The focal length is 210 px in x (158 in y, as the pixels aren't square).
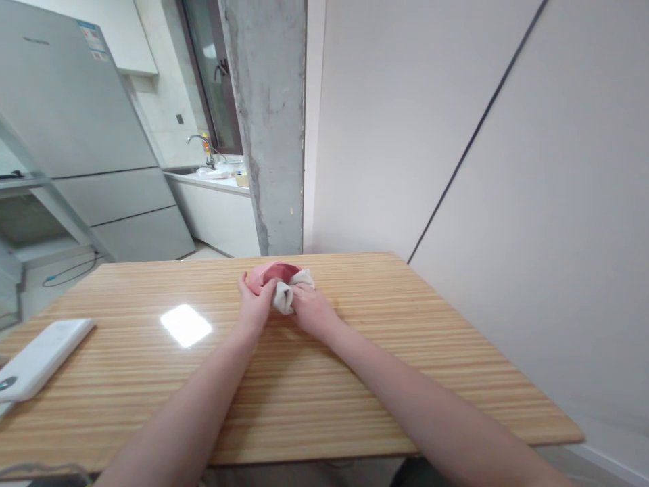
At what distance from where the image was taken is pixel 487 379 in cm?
35.4

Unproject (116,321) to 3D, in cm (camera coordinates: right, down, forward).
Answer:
(-44.0, 22.1, 37.3)

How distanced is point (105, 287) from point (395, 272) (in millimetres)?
762

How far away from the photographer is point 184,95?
1481mm

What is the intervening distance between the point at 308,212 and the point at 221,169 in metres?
0.81

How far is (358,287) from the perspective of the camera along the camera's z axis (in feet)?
1.68

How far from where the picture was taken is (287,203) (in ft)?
2.40

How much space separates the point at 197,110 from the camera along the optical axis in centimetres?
153.9

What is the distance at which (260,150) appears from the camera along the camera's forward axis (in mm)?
654

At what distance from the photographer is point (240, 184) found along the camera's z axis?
968 millimetres

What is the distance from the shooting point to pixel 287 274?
0.44 meters

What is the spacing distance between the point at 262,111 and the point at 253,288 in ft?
2.10

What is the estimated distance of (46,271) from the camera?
4.511 feet

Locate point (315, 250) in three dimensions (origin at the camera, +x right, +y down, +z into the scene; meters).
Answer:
(-0.041, 0.042, 0.906)

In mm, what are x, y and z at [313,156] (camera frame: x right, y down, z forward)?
(-36, -349, 637)

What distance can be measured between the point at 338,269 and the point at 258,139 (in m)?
0.58

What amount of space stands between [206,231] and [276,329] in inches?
57.69

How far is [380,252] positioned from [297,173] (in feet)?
1.31
